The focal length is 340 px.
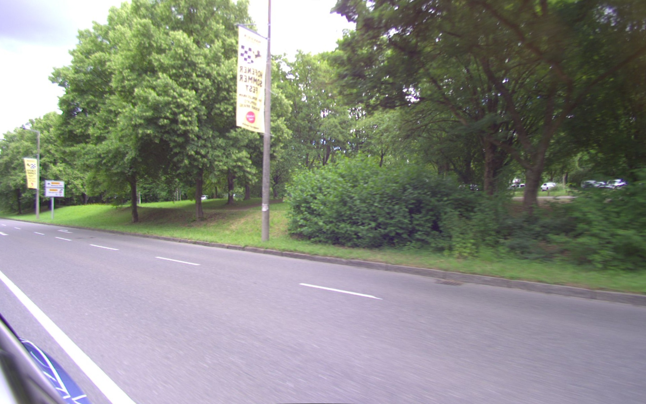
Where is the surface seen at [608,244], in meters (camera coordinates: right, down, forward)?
(6.14, 0.90, 7.09)

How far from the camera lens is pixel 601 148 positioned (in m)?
12.9

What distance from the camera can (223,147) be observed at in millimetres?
18643

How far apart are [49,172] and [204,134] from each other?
54.9 m

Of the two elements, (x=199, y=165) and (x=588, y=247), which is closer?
(x=588, y=247)

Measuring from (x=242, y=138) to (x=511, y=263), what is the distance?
49.7 ft

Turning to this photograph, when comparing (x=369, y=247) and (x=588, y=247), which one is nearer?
(x=588, y=247)

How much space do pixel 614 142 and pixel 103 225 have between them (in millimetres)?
31470

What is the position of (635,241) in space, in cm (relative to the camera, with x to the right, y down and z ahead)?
(618, 77, 653)

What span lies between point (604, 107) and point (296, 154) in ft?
71.3

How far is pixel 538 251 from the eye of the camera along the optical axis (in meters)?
8.43

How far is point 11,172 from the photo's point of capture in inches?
2377

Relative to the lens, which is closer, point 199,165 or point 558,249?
point 558,249

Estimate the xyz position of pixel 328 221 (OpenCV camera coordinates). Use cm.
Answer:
(37, 69, 1175)

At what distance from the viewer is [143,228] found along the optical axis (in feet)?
71.6

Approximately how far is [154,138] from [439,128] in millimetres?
20122

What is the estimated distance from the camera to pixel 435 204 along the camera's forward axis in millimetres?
10224

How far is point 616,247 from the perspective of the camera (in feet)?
23.1

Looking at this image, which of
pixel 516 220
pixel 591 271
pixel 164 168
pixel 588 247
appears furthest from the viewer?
pixel 164 168

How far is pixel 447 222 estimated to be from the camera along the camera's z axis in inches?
417

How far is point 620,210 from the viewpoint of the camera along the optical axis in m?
7.92

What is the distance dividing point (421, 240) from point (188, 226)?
15.1m

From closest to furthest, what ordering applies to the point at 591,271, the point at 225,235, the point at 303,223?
the point at 591,271, the point at 303,223, the point at 225,235
